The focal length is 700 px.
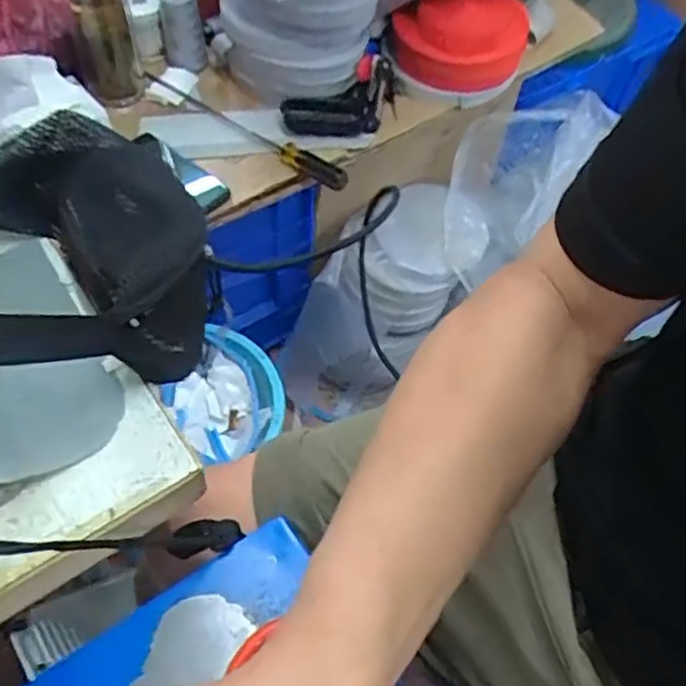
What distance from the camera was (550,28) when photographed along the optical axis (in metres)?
1.140

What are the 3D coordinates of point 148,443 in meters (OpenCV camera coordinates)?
(-0.114, 0.059, 0.409)

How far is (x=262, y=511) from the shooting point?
0.555 m

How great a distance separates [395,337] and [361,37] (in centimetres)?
46.6

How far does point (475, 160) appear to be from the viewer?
3.846 feet

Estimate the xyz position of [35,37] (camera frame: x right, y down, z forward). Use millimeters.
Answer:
(-447, -444, 1013)

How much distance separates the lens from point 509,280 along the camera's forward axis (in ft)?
1.166

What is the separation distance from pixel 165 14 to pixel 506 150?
2.169 ft

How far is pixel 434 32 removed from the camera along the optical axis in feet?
3.334

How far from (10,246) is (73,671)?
278mm

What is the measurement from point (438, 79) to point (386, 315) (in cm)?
36.5

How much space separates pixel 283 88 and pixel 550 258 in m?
0.760

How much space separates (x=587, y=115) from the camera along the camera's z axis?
3.714 feet

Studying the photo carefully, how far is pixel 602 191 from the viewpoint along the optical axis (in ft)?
1.142

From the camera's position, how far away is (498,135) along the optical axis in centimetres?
122.0

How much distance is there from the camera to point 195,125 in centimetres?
95.0

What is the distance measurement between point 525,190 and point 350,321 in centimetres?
39.3

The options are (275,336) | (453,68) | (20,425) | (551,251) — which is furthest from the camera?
(275,336)

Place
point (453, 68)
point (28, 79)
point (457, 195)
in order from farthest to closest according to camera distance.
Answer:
point (457, 195) > point (453, 68) > point (28, 79)

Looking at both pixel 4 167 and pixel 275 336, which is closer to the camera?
pixel 4 167

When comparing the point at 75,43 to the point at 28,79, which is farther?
the point at 75,43

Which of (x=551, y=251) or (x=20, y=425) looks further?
(x=20, y=425)

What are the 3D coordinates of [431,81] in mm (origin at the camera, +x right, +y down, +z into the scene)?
(128, -378, 1006)
